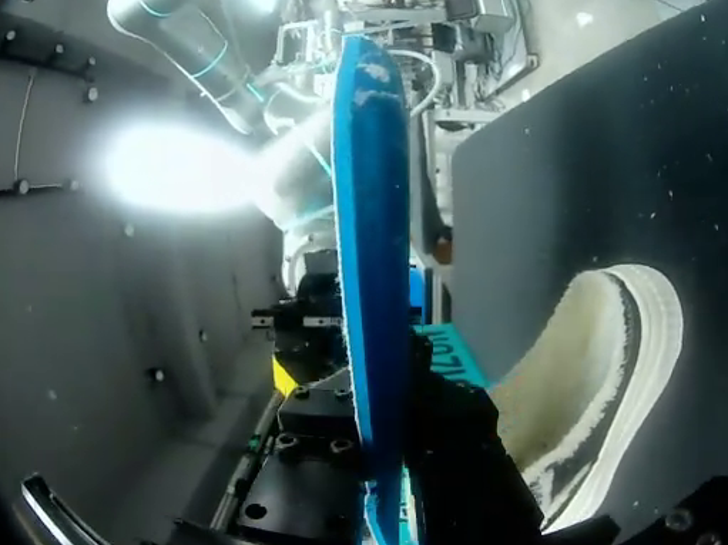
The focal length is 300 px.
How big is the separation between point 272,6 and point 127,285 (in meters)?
4.551

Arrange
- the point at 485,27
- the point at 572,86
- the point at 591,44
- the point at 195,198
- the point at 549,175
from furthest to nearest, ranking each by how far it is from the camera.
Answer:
the point at 195,198, the point at 485,27, the point at 591,44, the point at 549,175, the point at 572,86

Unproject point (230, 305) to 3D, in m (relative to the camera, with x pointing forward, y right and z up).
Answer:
(4.106, -1.966, -0.498)

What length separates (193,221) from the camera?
3194 millimetres

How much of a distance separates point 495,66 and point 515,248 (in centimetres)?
196.1

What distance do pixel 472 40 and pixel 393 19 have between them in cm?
58.8

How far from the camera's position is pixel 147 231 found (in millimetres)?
2369

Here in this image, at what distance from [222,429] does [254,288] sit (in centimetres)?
245.5

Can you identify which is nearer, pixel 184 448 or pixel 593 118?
pixel 593 118

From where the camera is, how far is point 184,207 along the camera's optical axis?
9.847 feet

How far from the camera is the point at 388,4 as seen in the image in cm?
137.2

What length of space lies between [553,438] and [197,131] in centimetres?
386.7

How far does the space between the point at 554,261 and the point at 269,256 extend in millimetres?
5538

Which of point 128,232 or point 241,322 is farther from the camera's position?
point 241,322

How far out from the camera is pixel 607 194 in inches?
5.88

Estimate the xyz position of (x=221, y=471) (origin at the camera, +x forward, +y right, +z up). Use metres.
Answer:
(2.559, -1.631, -2.251)

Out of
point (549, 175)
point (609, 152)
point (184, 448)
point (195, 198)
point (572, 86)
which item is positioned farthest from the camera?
point (195, 198)

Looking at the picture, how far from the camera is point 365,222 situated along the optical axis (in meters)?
0.053

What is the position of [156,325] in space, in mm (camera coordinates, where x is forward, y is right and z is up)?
(2511, -2127, -566)

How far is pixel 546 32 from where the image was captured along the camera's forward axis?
95.6cm

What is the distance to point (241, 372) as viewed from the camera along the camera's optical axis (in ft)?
13.693

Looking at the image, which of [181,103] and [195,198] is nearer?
[181,103]

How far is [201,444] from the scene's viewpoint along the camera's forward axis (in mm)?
2666
